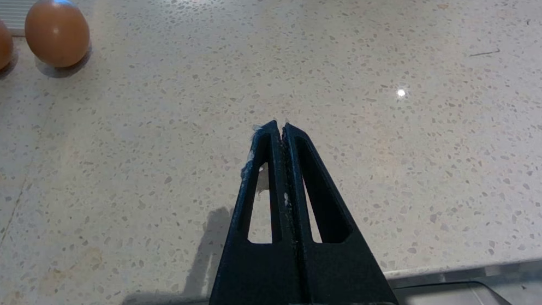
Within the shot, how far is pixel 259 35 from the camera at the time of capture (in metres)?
0.29

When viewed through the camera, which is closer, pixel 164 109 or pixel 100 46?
pixel 164 109

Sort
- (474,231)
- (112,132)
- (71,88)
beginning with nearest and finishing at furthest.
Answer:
(474,231)
(112,132)
(71,88)

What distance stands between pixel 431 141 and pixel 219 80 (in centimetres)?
15.3

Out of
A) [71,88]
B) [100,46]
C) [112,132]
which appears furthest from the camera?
[100,46]

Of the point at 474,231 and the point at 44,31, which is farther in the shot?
the point at 44,31

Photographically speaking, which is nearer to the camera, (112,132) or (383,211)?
(383,211)

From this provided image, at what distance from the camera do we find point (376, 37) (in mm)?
293

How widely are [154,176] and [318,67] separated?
0.14 metres

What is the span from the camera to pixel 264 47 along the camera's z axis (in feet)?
0.93

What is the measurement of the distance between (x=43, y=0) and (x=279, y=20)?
182 mm

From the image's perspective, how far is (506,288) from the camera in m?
0.21

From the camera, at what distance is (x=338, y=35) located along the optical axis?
29.3 cm

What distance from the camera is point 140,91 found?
25.7 centimetres

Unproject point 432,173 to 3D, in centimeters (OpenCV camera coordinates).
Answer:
(10.0, 1.3, 22.8)

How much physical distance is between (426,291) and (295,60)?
0.586 feet

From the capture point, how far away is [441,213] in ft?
0.70

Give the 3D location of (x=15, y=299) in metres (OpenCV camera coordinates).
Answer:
(-0.136, 0.078, 0.180)

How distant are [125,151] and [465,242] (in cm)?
21.2

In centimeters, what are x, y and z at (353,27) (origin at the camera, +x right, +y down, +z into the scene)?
(6.8, -10.4, 29.9)

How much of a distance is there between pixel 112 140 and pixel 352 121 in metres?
0.16

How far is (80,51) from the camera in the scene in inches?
10.15

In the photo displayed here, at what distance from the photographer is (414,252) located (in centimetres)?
20.1
